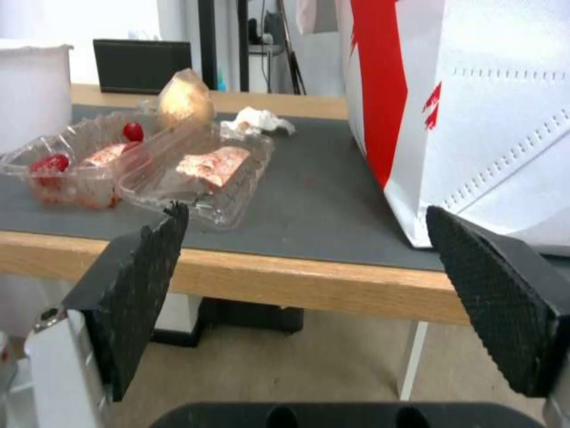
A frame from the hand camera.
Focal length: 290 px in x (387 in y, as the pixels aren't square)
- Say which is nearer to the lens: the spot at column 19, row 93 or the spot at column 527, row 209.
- the spot at column 527, row 209
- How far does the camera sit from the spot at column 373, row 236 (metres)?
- around 0.240 m
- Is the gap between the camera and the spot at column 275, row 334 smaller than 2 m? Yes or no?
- yes
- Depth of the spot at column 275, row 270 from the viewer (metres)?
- around 0.207 m
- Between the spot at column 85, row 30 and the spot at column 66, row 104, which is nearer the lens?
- the spot at column 66, row 104
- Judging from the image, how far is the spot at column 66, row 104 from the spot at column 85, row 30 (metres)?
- around 0.621 m
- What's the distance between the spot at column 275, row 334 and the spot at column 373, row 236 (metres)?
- around 1.008 m
